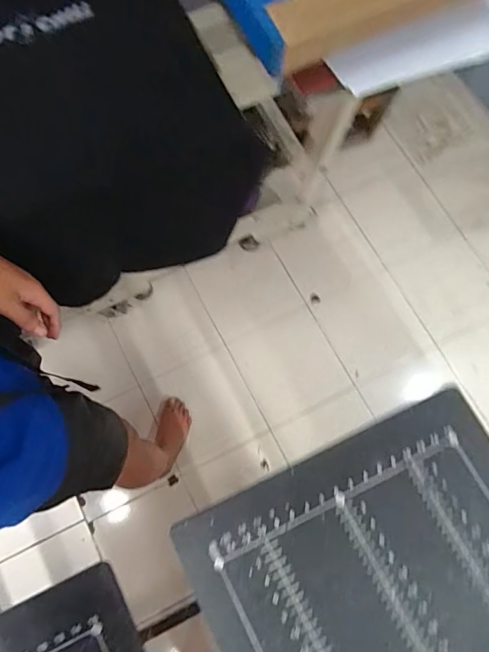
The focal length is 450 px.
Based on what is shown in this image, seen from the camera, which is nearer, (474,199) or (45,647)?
(45,647)

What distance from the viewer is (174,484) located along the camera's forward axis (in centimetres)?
133.5

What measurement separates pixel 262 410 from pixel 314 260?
1.807 ft

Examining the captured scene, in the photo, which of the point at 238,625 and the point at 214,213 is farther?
the point at 214,213

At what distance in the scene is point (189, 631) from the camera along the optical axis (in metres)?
1.131

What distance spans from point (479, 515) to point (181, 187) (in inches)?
22.89

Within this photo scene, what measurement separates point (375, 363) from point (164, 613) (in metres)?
0.996

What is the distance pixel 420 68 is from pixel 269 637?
72.0cm

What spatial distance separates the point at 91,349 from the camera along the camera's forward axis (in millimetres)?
1394

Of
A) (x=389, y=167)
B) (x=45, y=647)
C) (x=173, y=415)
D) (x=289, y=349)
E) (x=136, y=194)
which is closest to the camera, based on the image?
(x=45, y=647)

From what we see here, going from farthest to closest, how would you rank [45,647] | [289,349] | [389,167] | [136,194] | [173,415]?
1. [389,167]
2. [289,349]
3. [173,415]
4. [136,194]
5. [45,647]

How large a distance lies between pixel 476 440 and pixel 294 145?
46.15 inches

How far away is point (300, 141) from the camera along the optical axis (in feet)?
5.038

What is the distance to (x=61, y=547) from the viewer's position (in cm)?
125.1

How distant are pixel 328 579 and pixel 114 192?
590 mm

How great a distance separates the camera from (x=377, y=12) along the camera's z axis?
52.6 centimetres

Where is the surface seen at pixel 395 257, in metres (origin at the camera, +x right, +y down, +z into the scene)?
(0.526, -0.239, 1.709)

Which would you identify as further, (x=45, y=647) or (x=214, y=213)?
(x=214, y=213)

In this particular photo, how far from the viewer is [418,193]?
181.6 cm

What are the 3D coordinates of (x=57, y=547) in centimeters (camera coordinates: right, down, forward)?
(-55.7, 65.8, 124.9)

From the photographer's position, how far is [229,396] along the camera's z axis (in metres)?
1.479

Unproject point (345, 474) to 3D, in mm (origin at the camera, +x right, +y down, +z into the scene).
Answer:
(119, 180, 555)

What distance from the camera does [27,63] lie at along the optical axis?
0.604 meters
